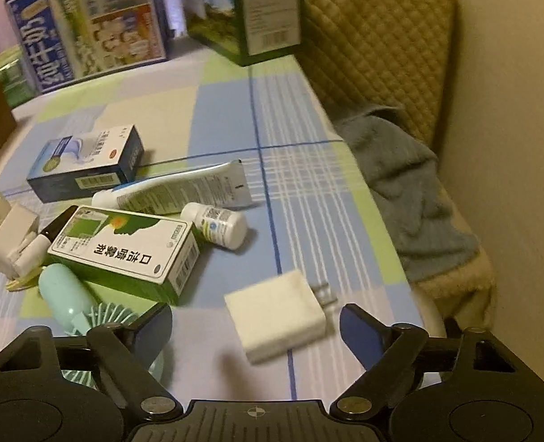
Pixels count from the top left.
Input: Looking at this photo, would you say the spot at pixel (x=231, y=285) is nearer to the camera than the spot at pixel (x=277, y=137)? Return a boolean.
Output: true
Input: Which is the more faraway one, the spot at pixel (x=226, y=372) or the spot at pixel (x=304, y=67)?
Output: spot at pixel (x=304, y=67)
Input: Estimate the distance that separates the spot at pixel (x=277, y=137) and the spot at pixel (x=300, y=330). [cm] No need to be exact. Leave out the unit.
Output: 23
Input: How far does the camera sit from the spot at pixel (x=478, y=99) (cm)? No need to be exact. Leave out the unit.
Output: 66
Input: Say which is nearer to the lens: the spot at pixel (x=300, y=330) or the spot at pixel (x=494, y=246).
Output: spot at pixel (x=300, y=330)
